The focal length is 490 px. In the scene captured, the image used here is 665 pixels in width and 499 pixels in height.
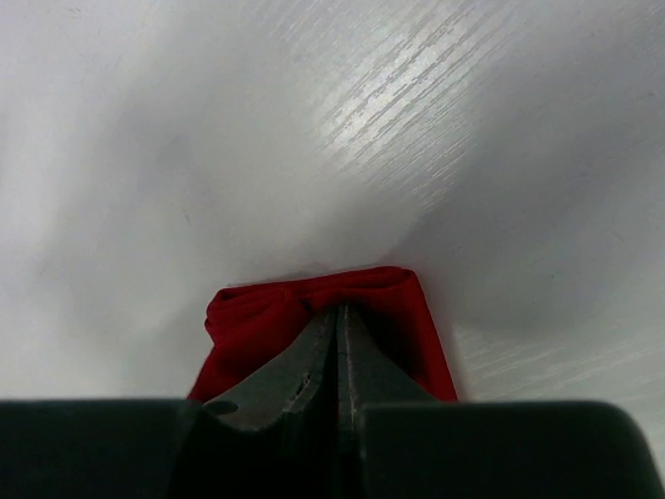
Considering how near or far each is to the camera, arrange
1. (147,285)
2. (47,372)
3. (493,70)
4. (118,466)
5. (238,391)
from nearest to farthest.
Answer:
1. (118,466)
2. (238,391)
3. (493,70)
4. (147,285)
5. (47,372)

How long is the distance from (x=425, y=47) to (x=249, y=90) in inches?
1.94

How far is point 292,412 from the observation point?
0.073 meters

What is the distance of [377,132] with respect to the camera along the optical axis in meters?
0.123

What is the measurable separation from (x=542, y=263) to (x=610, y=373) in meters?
0.038

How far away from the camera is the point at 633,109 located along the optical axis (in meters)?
0.098

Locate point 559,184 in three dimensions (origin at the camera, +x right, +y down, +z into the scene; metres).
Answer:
(0.053, -0.015, 0.110)

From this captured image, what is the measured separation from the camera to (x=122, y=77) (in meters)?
0.148

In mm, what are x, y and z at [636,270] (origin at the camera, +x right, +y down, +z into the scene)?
(72, 5, 112)

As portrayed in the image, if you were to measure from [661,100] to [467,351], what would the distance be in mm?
81

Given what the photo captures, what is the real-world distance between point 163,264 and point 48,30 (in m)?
0.081

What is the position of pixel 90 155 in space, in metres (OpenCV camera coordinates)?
(-0.082, -0.032, 0.168)

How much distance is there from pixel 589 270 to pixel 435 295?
1.60 inches

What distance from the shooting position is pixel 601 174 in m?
0.106

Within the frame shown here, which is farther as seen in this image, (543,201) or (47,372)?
(47,372)

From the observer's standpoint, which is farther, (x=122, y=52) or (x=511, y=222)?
(x=122, y=52)

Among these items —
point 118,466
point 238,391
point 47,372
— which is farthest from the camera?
point 47,372

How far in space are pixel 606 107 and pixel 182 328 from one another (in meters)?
0.160

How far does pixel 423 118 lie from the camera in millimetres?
117

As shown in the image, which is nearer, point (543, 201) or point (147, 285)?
point (543, 201)

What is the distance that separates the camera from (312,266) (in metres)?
0.151

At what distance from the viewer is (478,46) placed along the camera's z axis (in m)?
0.104

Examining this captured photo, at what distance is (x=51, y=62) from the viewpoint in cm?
15.6
